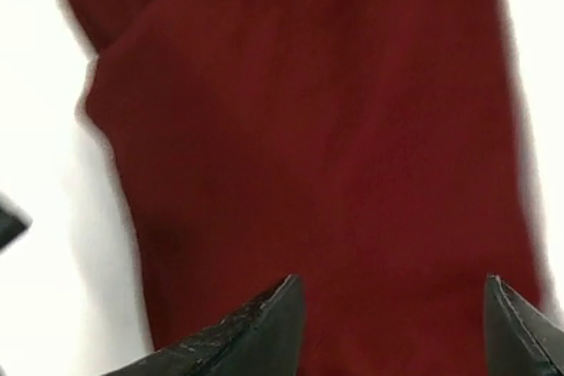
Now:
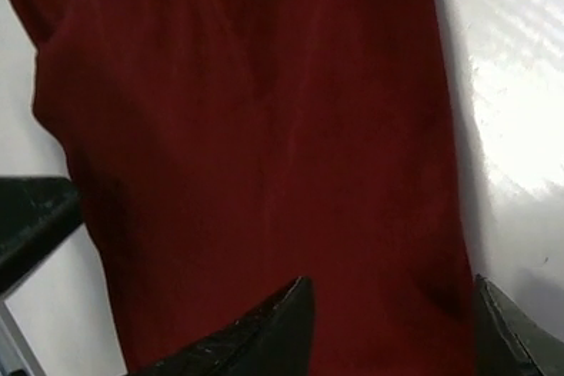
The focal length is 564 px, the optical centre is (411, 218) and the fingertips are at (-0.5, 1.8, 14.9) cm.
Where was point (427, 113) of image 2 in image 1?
[490, 107]
